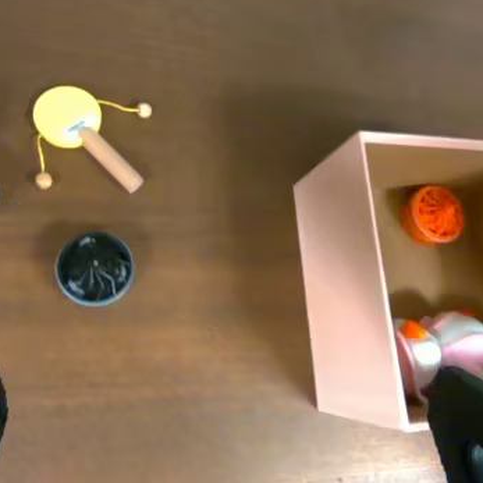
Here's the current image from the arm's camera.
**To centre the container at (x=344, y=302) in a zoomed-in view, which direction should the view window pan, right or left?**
right

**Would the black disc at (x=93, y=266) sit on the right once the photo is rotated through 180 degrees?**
yes

